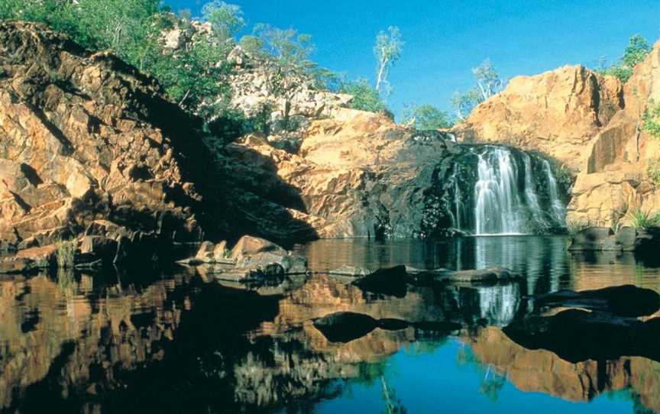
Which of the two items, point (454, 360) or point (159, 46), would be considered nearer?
point (454, 360)

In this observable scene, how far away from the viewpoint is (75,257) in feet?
107

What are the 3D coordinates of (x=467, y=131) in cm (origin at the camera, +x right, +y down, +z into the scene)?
(1596, -876, 7862)

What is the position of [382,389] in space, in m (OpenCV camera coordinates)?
(0.87, 3.03, 11.20)

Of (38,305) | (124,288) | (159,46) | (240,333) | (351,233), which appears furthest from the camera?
(159,46)

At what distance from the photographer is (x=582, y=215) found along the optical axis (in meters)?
55.5

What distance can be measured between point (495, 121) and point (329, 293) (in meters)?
59.5

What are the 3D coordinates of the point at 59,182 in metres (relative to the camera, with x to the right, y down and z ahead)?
(-16.54, -1.52, 41.25)

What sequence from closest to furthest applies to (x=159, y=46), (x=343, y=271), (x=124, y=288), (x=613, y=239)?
(x=124, y=288) < (x=343, y=271) < (x=613, y=239) < (x=159, y=46)

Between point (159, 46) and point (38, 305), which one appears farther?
point (159, 46)

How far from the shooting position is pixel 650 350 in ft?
43.1

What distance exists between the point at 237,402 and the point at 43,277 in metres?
20.7

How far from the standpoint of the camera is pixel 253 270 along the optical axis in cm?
2753

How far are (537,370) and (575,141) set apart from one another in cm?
6296

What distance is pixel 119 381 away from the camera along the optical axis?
1145 cm

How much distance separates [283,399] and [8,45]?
45.7m

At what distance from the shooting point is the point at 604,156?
5716cm

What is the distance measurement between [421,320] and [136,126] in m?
36.5

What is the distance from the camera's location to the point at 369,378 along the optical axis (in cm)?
1180

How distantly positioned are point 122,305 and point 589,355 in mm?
13100

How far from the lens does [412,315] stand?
17797mm

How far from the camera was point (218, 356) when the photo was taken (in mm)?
13320

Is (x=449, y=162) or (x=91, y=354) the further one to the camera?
(x=449, y=162)
